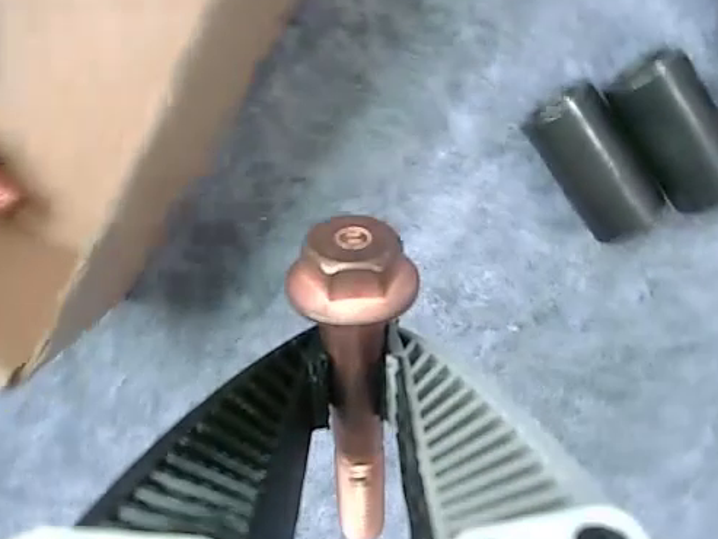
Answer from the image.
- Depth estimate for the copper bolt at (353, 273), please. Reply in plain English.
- 0.104 m, roughly.
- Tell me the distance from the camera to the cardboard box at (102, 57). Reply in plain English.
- 0.160 m.
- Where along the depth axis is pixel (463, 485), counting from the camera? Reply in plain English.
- The depth is 0.089 m.
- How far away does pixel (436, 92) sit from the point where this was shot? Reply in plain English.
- 0.155 m from the camera.
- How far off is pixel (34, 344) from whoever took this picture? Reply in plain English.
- Estimated at 0.150 m.
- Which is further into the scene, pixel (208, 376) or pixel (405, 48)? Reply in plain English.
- Pixel (208, 376) is further.
